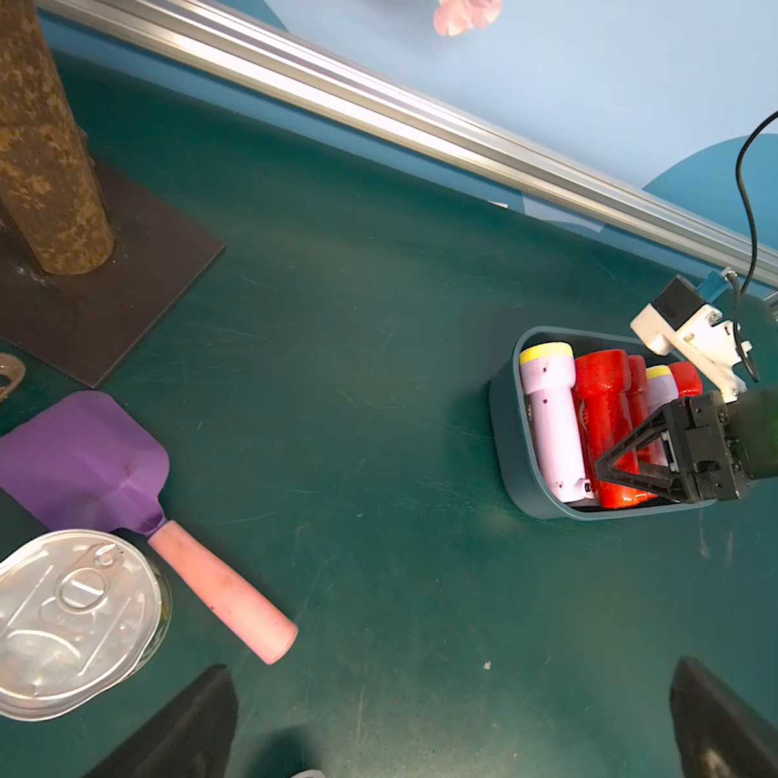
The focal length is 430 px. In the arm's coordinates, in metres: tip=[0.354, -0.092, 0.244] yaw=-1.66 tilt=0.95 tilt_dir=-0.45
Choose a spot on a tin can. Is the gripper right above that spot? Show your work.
Tin can: at (56, 625)
Where the gripper would land: (298, 624)
Gap right in the image ≈ -0.115 m
Gap up in the image ≈ 0.004 m
Image right, in the arm's axes = (cos(yaw), sin(yaw)) = (cos(-1.66), sin(-1.66)) = (-0.089, -0.996)
Image up, in the arm's axes = (-sin(yaw), cos(yaw)) = (0.996, -0.089)
Move = gap right · image right + gap up · image up = -0.115 · (-0.089, -0.996) + 0.004 · (0.996, -0.089) = (0.014, 0.114) m
Target = tip + move = (0.354, -0.092) + (0.014, 0.114) = (0.368, 0.022) m
Length of the move = √(0.014² + 0.114²) = 0.115 m
Lined up (within 0.02 m)? 0.115 ≥ 0.02, so no
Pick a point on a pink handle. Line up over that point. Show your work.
Pink handle: at (237, 603)
Where the gripper would land: (298, 624)
Gap right in the image ≈ -0.039 m
Gap up in the image ≈ 0.013 m
Image right, in the arm's axes = (cos(yaw), sin(yaw)) = (cos(-1.66), sin(-1.66)) = (-0.089, -0.996)
Image up, in the arm's axes = (-sin(yaw), cos(yaw)) = (0.996, -0.089)
Move = gap right · image right + gap up · image up = -0.039 · (-0.089, -0.996) + 0.013 · (0.996, -0.089) = (0.016, 0.038) m
Target = tip + move = (0.354, -0.092) + (0.016, 0.038) = (0.370, -0.054) m
Length of the move = √(0.016² + 0.038²) = 0.041 m
Lined up before the move (within 0.02 m)? 0.041 ≥ 0.02, so no
